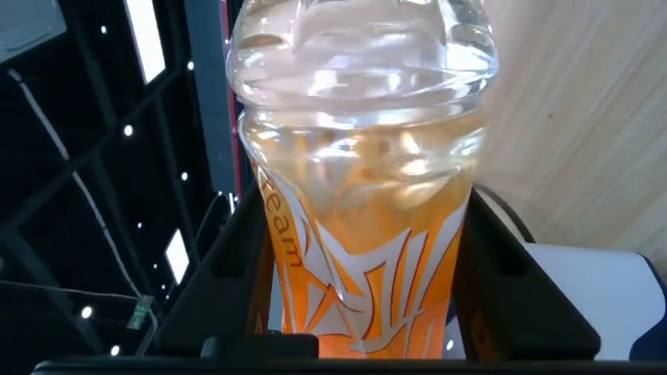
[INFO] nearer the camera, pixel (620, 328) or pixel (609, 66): Pixel (620, 328)
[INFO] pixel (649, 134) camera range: 0.158 metres
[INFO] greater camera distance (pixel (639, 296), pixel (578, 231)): Pixel (578, 231)
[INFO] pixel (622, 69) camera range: 0.177 metres
